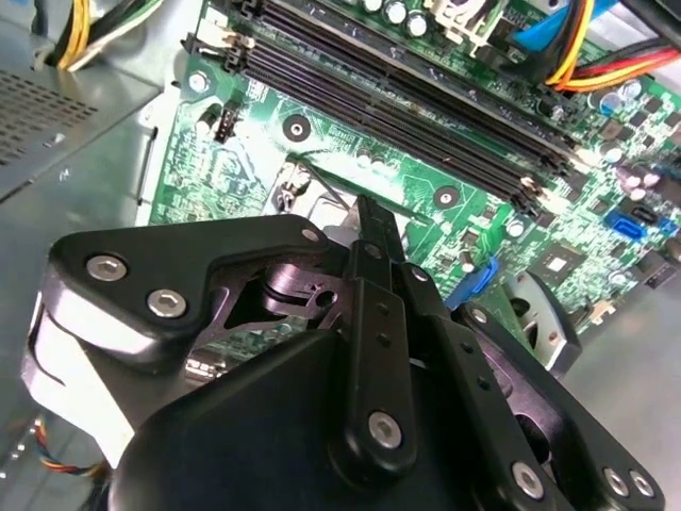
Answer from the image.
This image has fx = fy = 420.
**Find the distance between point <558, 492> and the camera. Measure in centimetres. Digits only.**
6.8

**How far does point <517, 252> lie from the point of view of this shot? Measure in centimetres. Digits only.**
21.3

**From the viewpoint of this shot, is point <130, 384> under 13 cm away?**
Yes.

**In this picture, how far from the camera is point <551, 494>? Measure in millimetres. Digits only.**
66

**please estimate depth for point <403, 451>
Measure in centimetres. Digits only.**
6.3

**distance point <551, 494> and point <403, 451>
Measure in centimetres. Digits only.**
2.6

